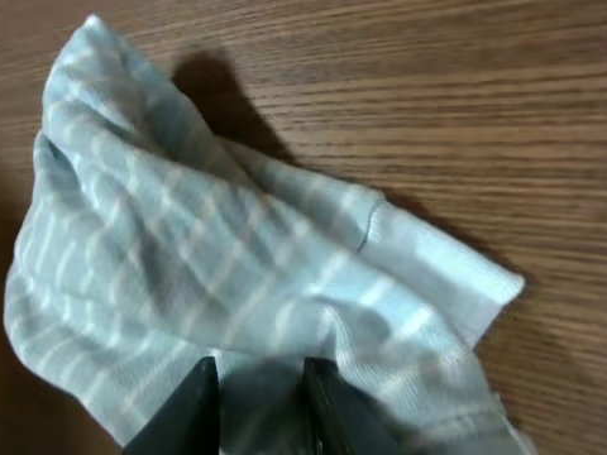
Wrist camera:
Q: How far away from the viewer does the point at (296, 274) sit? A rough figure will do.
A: About 0.10 metres from the camera.
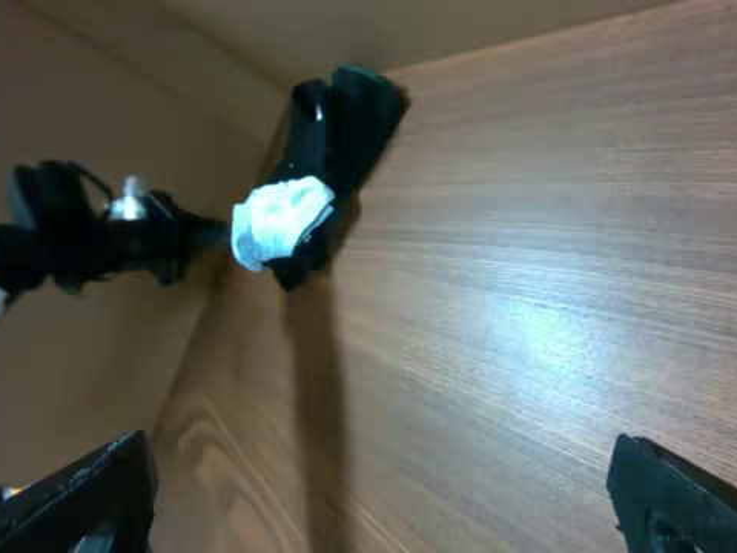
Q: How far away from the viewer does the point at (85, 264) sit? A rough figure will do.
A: About 0.53 metres from the camera.
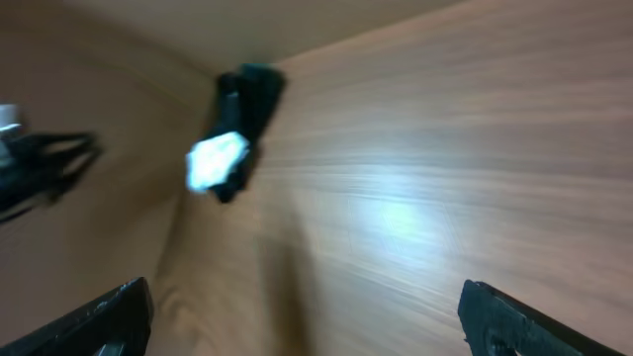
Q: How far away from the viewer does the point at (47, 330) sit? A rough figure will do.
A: About 0.06 metres from the camera.
